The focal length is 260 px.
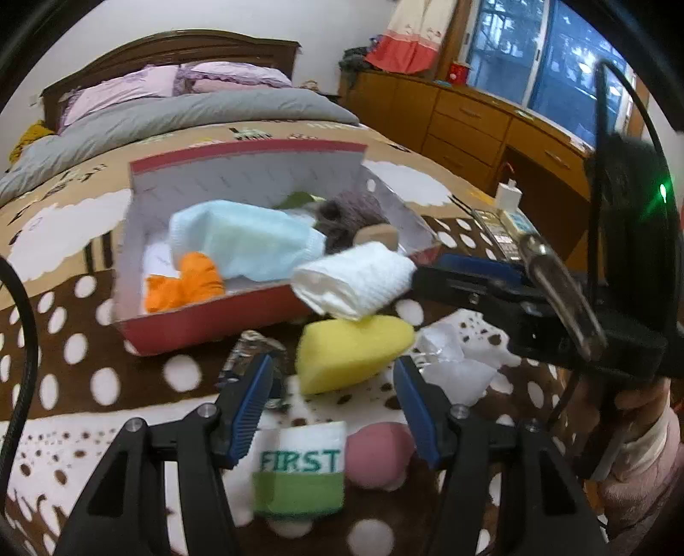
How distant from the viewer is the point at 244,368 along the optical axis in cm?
14.1

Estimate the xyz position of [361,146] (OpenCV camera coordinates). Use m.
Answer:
(0.037, -0.179, 0.282)

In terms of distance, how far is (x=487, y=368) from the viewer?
16.2cm

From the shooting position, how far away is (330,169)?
11.69 inches

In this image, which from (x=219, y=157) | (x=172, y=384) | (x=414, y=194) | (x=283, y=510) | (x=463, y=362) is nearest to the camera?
(x=283, y=510)

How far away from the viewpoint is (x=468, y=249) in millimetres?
343

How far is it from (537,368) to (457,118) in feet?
5.005

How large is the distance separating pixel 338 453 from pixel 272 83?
1710mm

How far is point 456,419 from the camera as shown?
0.068m

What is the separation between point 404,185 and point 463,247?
18.1 cm

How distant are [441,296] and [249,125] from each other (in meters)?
0.886

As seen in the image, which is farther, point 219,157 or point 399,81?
point 399,81

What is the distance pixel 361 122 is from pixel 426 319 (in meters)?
2.080

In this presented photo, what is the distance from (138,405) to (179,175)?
21.7cm

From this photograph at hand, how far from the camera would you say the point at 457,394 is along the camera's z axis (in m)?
0.159

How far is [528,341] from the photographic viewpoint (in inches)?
2.84

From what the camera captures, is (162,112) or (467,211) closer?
(467,211)

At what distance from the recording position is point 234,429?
0.068m

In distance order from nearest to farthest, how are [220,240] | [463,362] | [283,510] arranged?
[283,510], [463,362], [220,240]

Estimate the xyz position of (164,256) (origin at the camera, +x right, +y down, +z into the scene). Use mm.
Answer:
(-166, -36, 222)

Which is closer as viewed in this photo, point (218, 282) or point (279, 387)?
point (279, 387)

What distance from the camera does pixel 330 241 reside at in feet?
0.819

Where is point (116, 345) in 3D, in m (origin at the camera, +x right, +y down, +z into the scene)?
(-0.168, 0.042, 0.151)
